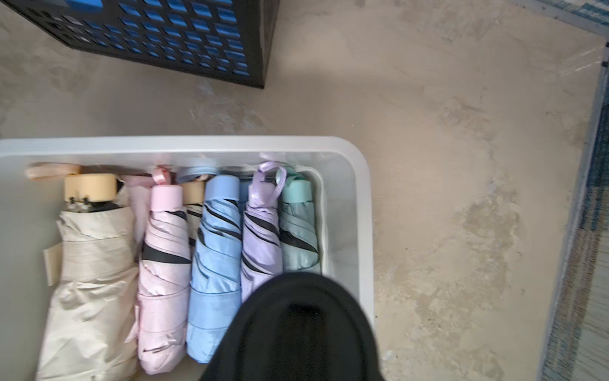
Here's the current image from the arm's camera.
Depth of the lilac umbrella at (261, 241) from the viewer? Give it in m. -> I'd say 0.235 m.
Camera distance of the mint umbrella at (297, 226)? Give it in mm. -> Looks like 277 mm.
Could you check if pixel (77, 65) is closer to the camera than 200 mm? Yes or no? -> No.
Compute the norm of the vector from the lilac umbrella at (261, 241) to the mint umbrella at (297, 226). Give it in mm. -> About 53 mm, straight-line.
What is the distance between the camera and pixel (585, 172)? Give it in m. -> 0.385 m from the camera.
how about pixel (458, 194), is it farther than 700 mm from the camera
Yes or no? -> No.
